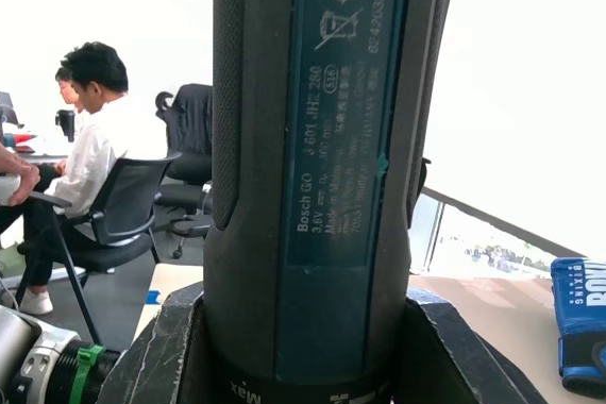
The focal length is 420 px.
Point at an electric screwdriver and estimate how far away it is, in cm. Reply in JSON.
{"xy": [323, 76], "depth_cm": 5.6}
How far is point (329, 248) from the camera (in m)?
0.063
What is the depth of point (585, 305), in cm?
56.5
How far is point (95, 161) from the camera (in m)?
1.399
